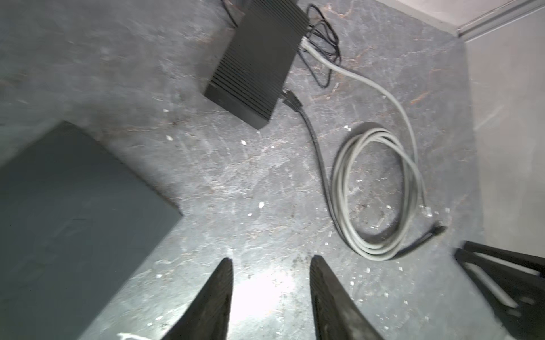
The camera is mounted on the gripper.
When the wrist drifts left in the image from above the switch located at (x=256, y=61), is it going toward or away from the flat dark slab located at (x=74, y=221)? toward
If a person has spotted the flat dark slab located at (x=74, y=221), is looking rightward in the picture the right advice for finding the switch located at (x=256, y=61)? yes
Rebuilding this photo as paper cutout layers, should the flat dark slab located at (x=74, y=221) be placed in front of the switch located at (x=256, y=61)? yes
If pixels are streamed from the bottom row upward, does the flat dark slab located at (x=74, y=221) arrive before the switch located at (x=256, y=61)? yes
